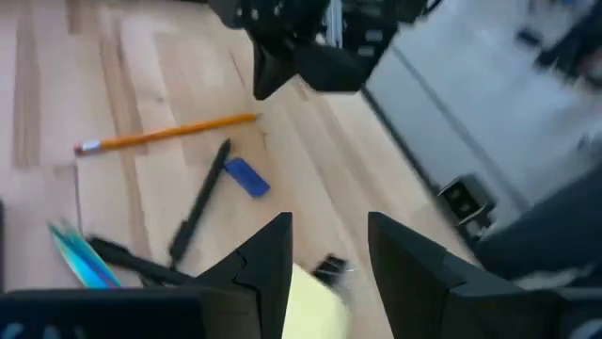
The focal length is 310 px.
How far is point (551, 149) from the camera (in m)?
2.024
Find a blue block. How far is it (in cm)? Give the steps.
Position in the image: (246, 177)
Edges: (230, 160), (264, 194)
Span in the image = √((264 − 230)² + (194 − 160)²) = 48 px
True span ≈ 5.1 cm
Distance from the camera = focal length × true span ÷ span in the image = 310 × 5.1 ÷ 48 = 32.9 cm
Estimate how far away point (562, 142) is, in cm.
201.8
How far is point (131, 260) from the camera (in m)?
0.229
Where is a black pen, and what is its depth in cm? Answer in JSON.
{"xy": [200, 203], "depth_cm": 27.6}
